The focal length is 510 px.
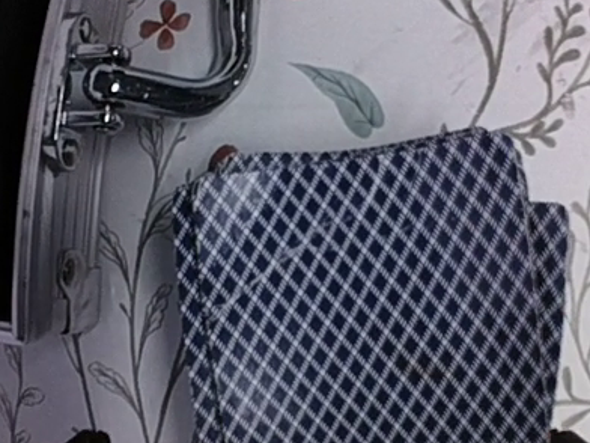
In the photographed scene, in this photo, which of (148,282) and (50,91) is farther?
(148,282)

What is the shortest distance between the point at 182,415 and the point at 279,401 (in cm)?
4.3

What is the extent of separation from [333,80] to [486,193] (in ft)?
0.169

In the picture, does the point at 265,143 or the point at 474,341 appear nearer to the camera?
the point at 474,341

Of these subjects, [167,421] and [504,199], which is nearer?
[504,199]

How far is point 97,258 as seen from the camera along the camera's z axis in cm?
12.5

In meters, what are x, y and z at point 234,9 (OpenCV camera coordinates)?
(-0.015, -0.051, 0.116)

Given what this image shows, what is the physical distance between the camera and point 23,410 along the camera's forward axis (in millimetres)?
128

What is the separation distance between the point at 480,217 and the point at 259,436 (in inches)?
2.24

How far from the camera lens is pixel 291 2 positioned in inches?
4.89

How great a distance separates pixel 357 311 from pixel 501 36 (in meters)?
0.079

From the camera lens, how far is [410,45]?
11.9 centimetres

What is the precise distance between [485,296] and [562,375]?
45mm

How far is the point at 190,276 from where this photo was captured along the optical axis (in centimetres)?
9.4

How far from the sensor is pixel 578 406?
0.107m

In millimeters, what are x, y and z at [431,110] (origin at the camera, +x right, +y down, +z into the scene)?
(32, -26, 117)

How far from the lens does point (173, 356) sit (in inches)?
4.82

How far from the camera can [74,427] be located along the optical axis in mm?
125

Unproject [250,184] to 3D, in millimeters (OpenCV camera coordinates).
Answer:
(-8, -7, 95)

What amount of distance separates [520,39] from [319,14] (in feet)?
0.169

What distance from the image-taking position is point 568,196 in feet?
0.364
